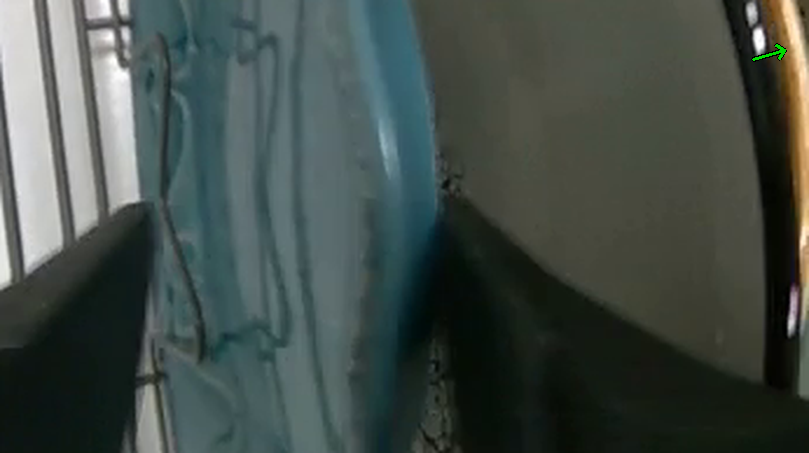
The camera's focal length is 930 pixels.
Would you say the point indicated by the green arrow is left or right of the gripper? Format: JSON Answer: {"value": "right"}
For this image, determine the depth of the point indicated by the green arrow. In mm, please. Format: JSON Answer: {"value_mm": 110}
